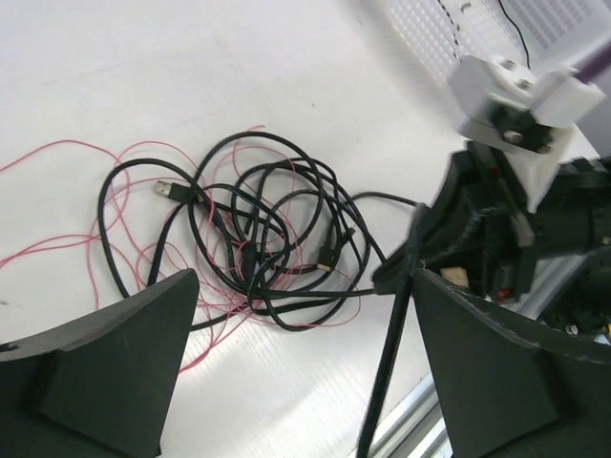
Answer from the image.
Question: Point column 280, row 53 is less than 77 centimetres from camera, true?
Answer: yes

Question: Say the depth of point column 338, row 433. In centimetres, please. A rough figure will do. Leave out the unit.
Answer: 34

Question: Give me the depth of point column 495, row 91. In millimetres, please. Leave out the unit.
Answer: 167

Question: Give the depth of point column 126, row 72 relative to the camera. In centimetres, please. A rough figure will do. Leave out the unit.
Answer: 38

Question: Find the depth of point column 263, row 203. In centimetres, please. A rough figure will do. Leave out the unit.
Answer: 39

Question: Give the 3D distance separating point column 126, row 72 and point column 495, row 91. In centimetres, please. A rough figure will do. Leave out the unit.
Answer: 36

